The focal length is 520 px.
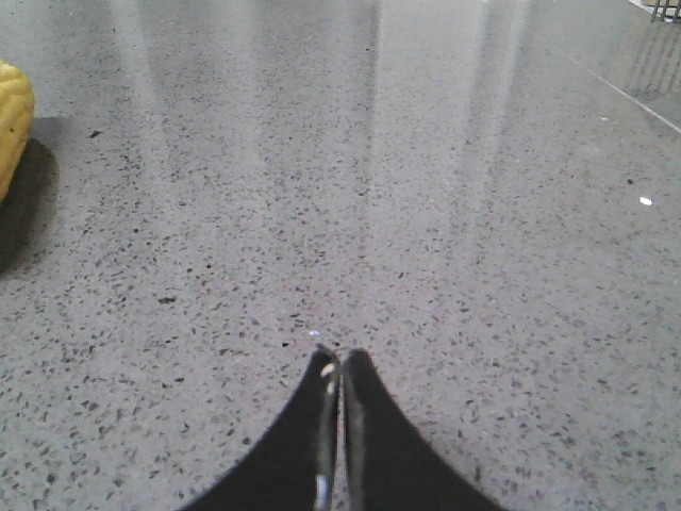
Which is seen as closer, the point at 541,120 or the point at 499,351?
the point at 499,351

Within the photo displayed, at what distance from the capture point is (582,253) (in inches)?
8.89

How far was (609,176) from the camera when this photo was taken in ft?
0.927

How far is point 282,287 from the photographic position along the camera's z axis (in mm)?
202

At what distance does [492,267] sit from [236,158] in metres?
0.150

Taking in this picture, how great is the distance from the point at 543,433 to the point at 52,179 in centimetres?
24.6

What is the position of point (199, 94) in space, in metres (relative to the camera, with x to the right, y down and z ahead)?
(-0.099, -0.103, 0.358)

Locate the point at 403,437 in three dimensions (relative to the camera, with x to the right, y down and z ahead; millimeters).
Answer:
(9, 29, 78)

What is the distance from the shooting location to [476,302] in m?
0.198

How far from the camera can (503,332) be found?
0.186 meters

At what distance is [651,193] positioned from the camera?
0.883 feet

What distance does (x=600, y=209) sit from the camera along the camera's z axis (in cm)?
25.5

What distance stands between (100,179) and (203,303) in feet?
0.368

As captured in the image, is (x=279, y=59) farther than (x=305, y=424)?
Yes

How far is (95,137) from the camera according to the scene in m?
0.299

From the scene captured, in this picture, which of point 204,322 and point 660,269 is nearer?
point 204,322

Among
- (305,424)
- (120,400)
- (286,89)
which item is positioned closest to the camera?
(305,424)

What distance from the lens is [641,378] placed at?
172 mm

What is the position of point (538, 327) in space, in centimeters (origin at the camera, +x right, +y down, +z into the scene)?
(7.0, 3.0, 18.9)

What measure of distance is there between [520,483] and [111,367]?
0.420 feet

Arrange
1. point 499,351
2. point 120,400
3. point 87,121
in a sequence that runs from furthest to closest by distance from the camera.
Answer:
point 87,121 > point 499,351 > point 120,400

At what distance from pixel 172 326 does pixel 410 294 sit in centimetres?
8.8

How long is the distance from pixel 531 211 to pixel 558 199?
0.020 metres
